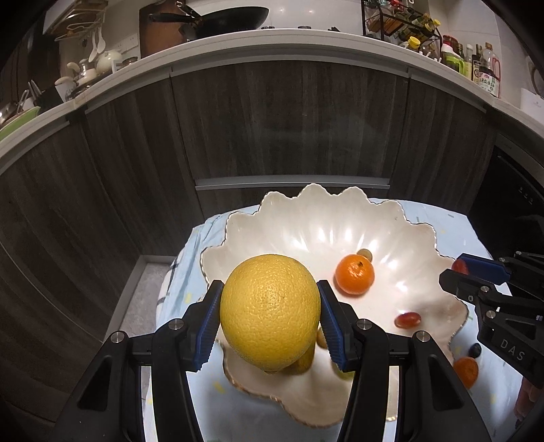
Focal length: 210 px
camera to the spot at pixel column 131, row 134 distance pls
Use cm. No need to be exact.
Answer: approx. 46 cm
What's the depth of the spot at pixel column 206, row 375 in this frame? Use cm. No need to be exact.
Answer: approx. 17 cm
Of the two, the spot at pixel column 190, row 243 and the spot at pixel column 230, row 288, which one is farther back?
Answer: the spot at pixel column 190, row 243
